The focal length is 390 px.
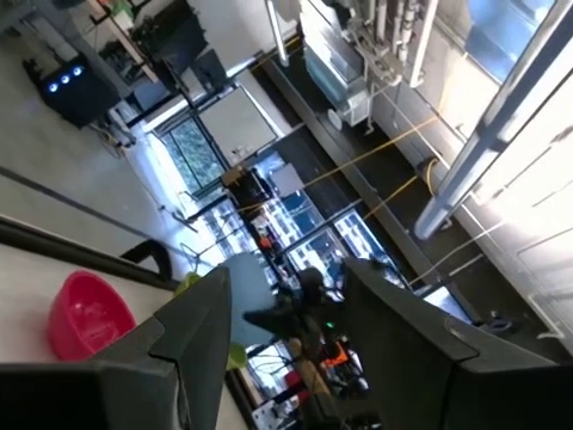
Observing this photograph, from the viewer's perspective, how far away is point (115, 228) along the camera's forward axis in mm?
2709

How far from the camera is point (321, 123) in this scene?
485.2cm

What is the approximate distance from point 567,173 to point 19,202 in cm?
357.5

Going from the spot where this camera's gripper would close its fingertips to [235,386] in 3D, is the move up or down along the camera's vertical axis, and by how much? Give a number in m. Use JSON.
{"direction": "down", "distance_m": 0.317}

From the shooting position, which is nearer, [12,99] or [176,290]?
[176,290]

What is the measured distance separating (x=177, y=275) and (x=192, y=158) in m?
4.113

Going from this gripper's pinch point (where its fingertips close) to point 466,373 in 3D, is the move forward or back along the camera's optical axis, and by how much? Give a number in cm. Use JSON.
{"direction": "back", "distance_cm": 5.3}

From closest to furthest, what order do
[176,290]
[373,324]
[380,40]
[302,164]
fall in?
[373,324] → [176,290] → [380,40] → [302,164]

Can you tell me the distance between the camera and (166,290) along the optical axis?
0.757 m

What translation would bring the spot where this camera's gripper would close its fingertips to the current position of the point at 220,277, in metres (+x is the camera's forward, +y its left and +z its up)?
(-0.015, 0.017, 0.005)

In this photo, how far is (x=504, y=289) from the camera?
4266 mm

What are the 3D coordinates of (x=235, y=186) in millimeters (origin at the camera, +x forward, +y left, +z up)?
(4254, 569, 309)

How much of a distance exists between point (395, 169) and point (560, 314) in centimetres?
215.5

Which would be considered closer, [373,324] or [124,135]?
[373,324]

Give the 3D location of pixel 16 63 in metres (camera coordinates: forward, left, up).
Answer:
(2.757, 2.057, 1.152)

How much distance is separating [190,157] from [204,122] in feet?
1.595

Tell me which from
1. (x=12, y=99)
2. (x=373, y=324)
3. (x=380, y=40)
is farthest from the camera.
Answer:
(x=380, y=40)

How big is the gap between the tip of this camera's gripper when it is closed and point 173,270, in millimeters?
698

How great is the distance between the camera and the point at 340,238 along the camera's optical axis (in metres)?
4.428

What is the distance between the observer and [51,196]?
2157 mm

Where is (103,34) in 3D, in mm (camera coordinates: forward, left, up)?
(3047, 1506, 1487)

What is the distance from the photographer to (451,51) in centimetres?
327.4

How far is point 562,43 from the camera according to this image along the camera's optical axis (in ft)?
5.164

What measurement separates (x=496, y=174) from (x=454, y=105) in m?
0.733

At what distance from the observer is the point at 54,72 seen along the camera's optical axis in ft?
9.199

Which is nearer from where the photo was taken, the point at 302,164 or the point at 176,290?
the point at 176,290

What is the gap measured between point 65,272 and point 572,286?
4208 mm
